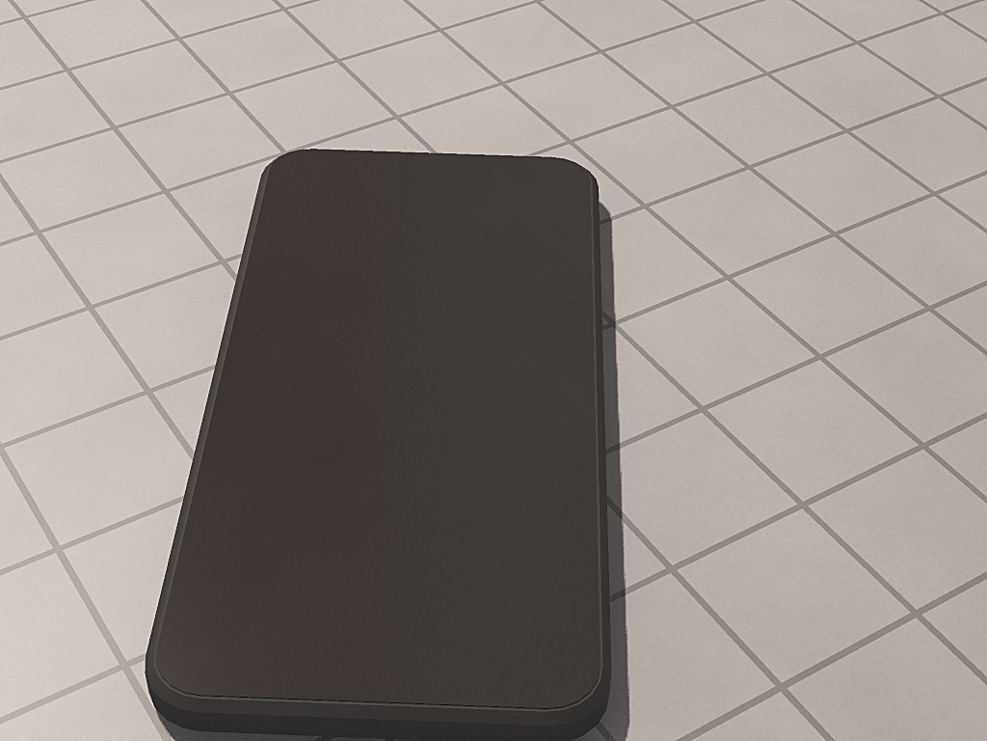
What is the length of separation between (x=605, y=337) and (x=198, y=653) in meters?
0.113

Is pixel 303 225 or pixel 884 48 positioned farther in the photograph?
pixel 884 48

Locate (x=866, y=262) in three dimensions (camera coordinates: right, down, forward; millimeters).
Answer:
(80, -23, 352)

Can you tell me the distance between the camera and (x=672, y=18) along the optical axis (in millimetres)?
428

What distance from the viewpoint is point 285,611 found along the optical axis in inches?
10.48

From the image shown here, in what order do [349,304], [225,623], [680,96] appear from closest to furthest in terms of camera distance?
[225,623] < [349,304] < [680,96]

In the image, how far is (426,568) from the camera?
27.4 centimetres

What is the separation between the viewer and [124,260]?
34.7cm

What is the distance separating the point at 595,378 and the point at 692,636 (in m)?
0.058

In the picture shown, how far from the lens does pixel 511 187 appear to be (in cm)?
35.6

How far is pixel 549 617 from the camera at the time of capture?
266mm

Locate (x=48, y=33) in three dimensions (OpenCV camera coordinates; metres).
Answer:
(-0.113, -0.086, 0.416)

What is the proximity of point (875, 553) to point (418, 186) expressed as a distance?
0.129 meters

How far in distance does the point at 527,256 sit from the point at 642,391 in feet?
0.130

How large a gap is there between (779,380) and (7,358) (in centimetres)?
15.3

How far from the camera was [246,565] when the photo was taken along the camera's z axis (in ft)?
0.897

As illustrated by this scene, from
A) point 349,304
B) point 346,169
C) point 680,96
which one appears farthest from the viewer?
point 680,96

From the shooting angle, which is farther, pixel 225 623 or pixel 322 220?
pixel 322 220

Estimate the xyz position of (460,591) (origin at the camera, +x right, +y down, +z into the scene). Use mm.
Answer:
(-5, 36, 270)

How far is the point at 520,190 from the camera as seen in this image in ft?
1.165

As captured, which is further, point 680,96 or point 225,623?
point 680,96

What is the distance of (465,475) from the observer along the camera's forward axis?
29.0 cm

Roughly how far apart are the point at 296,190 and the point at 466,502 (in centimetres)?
10.0
